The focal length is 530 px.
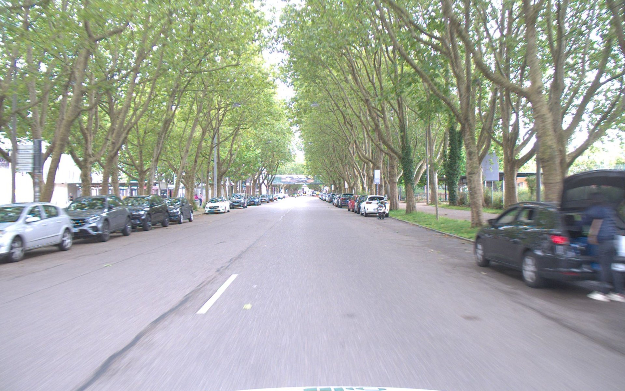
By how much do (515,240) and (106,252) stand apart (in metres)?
10.8

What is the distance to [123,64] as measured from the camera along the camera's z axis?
21.9 meters

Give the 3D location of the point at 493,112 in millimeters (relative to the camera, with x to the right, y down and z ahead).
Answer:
(17759, -7618, 52953)

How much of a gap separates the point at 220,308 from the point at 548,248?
5473 millimetres

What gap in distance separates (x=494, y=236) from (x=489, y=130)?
112ft

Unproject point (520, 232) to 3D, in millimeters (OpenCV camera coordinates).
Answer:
(3798, 710, 9834)

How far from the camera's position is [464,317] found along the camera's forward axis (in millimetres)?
6625

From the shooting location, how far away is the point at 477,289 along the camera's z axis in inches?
340

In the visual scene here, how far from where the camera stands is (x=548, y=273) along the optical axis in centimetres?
862

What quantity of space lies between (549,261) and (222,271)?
5883 millimetres

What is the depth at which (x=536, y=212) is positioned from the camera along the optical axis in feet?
30.9

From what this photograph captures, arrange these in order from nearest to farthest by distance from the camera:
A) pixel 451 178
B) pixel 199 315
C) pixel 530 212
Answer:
pixel 199 315 < pixel 530 212 < pixel 451 178

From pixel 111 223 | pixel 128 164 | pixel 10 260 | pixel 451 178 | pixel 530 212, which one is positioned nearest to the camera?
pixel 530 212

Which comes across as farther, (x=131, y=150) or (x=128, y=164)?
(x=131, y=150)

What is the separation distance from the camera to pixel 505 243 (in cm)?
1049

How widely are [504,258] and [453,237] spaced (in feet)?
31.6

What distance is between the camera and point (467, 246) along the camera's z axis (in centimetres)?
1631

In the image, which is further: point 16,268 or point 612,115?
point 612,115

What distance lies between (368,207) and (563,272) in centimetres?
2805

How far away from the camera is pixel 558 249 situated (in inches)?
340

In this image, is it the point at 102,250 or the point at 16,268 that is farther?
the point at 102,250

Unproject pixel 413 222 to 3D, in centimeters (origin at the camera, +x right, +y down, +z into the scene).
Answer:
(524, 158, 2859)

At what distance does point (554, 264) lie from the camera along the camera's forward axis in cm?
847
